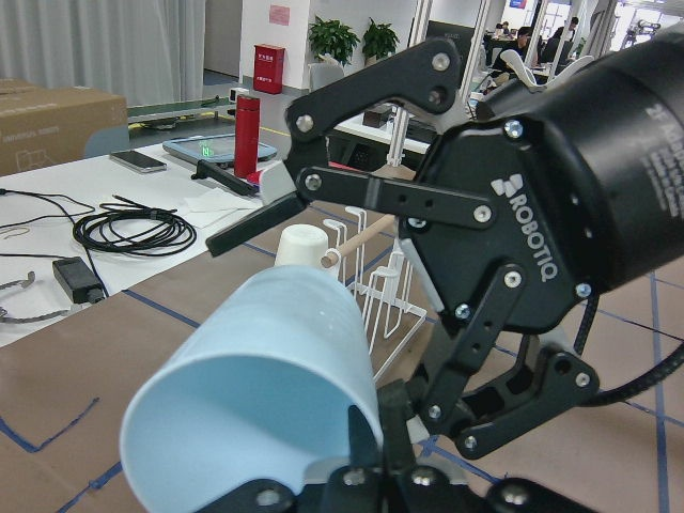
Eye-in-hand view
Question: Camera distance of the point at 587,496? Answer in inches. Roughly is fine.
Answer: I'd say 20 inches.

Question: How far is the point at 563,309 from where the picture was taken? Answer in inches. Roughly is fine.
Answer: Estimated at 7 inches.

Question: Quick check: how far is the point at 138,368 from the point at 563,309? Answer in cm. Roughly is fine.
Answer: Looks like 53 centimetres.

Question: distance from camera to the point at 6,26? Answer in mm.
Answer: The camera is 3069 millimetres from the point at 6,26.

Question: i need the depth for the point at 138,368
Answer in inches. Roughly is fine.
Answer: The depth is 23 inches.

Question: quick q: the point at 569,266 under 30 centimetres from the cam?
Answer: Yep

